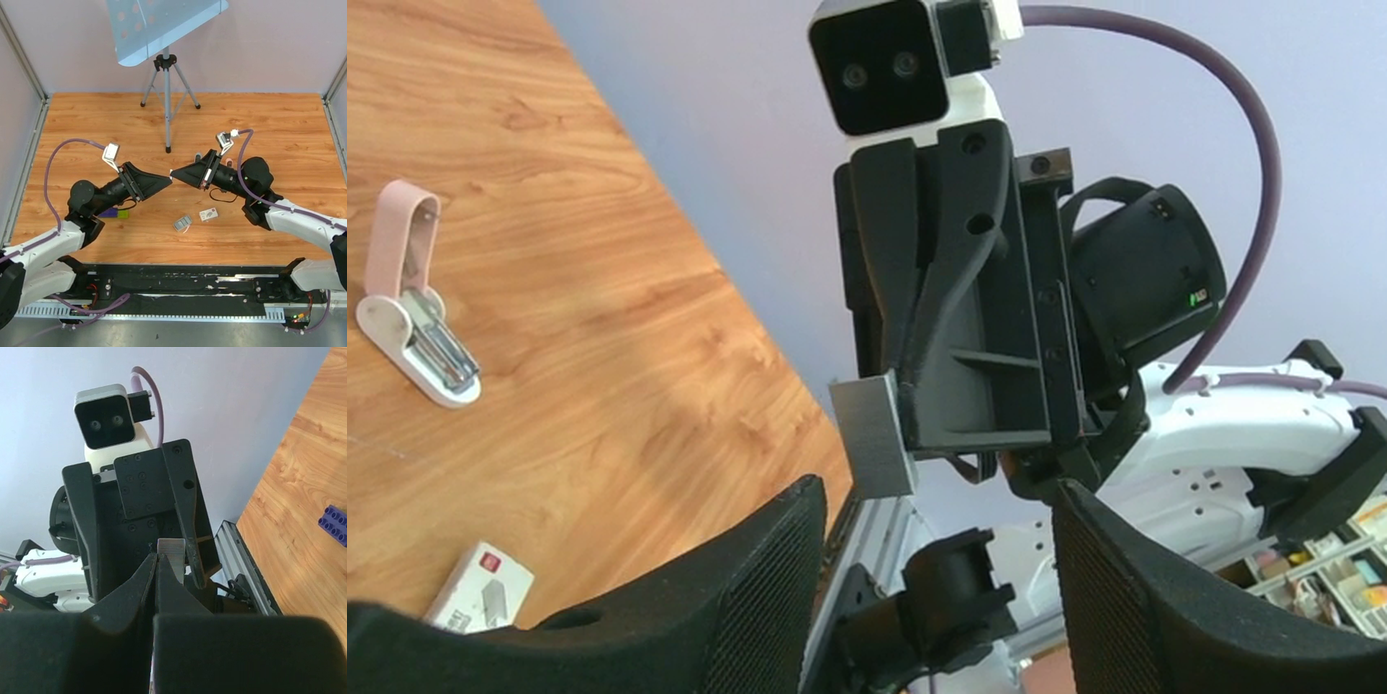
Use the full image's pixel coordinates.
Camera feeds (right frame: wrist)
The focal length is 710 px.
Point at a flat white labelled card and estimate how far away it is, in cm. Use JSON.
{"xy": [480, 586], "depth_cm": 31.4}
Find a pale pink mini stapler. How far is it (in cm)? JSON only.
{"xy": [410, 305], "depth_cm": 35.2}
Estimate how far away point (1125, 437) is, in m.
0.354
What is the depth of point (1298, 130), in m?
0.690
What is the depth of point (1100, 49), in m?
0.690
